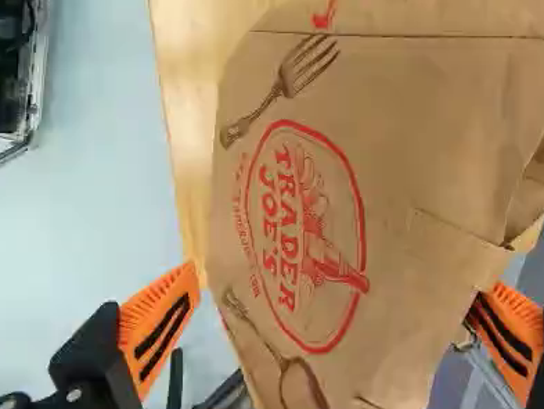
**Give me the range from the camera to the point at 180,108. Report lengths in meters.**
0.399 m.

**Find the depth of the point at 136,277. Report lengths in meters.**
1.325 m.

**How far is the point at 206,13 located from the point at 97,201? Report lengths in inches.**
38.5 in.

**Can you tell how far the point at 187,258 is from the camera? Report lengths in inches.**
18.8 in.

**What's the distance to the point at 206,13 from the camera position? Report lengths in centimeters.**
35.8 cm.

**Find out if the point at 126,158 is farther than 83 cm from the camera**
Yes.

